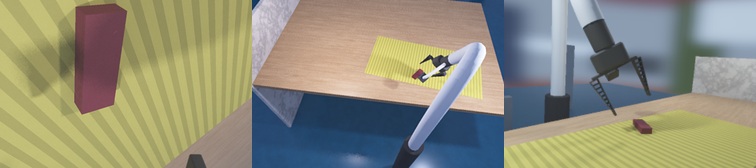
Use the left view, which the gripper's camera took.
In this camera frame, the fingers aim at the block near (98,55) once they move up.
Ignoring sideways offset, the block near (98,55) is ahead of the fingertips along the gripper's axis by 2 inches.
